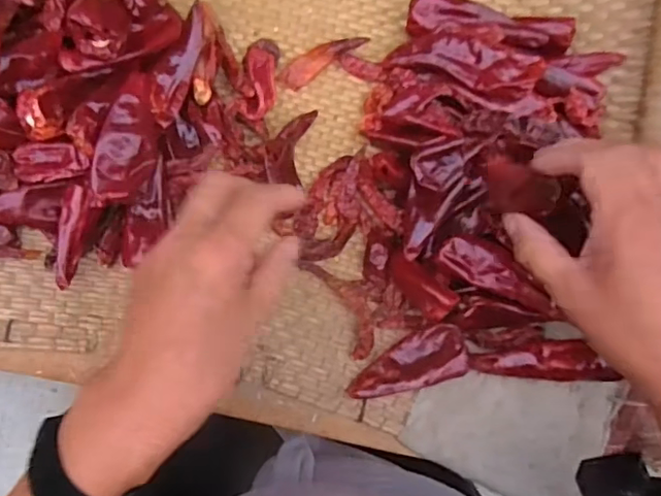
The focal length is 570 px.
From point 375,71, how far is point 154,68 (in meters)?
0.172

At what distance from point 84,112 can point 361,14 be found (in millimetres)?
239

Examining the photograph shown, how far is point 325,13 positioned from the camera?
0.456 m

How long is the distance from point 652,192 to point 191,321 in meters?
0.255

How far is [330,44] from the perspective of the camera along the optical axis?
0.442 m

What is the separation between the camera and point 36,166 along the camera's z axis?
352 millimetres

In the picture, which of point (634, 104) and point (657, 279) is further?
point (634, 104)

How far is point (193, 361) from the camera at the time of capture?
252 mm

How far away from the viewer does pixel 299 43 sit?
449 mm

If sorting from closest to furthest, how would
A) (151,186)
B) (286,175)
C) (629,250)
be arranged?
(629,250)
(151,186)
(286,175)

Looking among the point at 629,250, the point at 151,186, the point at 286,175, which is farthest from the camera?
the point at 286,175

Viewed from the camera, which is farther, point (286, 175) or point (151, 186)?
point (286, 175)

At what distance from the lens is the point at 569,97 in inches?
16.85

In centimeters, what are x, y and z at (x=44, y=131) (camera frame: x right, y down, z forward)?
(-17.7, -7.2, 32.6)

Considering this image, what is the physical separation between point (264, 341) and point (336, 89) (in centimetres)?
20.5

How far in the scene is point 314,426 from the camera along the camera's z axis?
0.400 meters

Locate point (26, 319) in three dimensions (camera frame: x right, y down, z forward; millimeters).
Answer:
(-200, 47, 350)

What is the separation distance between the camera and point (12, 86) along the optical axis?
1.049 ft

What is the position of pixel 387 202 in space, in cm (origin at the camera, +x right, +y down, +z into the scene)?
(3.8, -3.4, 43.8)

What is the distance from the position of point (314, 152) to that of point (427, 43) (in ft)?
0.367

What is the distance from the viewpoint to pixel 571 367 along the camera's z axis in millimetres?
418

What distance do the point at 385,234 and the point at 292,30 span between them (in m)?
0.175

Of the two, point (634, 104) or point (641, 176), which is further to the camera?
point (634, 104)
